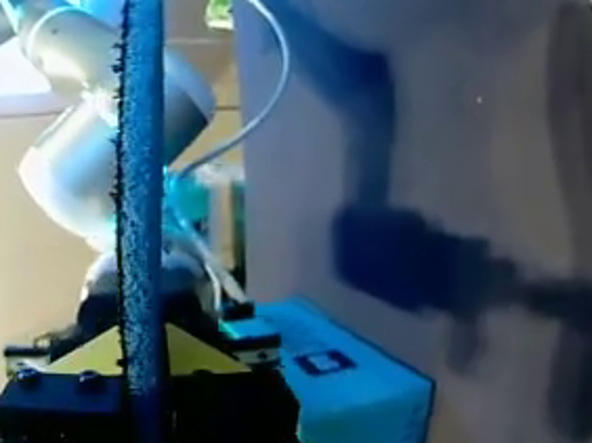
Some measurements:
Question: Which one is deeper in the image, the point at (196, 305) or the point at (234, 206)?
Answer: point at (234, 206)

Question: What's the straight distance from the point at (303, 70) over to the point at (234, 206)? (Unit: centimetres) Just the number.
Answer: 114.1

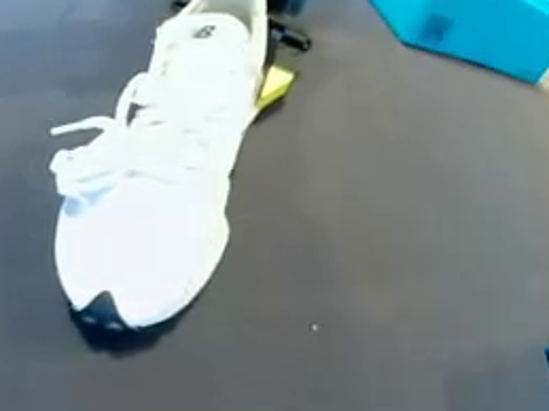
Question: Which one is deeper in the image, the point at (166, 248) or the point at (359, 83)?
Answer: point at (359, 83)

Question: What's the straight distance from the point at (499, 206) over to the point at (104, 219)? (Unit: centimetres) Just the number.
Answer: 39.4

